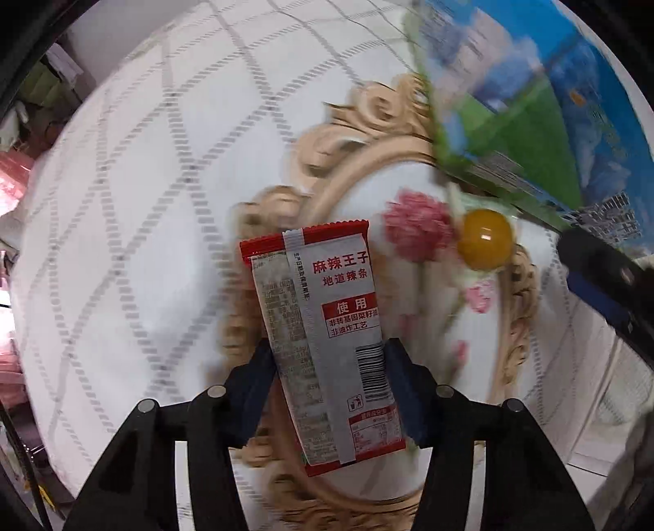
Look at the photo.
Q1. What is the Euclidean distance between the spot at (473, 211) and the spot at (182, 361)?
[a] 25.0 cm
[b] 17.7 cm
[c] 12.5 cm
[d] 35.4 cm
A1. [b]

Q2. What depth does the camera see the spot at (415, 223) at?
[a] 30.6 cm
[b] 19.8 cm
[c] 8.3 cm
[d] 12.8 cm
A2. [d]

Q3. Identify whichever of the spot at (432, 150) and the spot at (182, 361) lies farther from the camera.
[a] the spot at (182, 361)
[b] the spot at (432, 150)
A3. [b]

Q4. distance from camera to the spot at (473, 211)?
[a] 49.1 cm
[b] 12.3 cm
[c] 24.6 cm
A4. [b]

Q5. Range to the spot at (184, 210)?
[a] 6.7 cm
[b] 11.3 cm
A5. [b]

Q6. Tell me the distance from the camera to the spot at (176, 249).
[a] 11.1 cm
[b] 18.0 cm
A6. [a]

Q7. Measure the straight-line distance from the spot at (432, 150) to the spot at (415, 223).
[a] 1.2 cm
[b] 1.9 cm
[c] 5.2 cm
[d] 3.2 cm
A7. [c]

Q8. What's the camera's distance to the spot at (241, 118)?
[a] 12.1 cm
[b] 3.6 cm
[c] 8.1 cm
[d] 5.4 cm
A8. [a]

